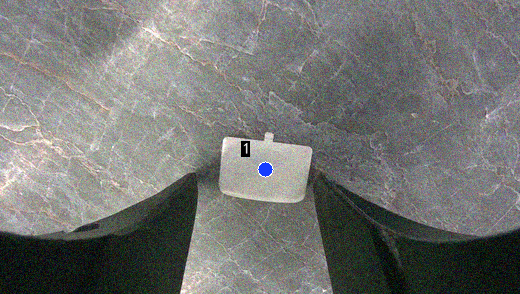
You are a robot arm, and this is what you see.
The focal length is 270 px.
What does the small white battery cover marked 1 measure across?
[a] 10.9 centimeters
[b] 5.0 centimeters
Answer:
b
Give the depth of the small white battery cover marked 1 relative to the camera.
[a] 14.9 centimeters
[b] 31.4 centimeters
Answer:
a
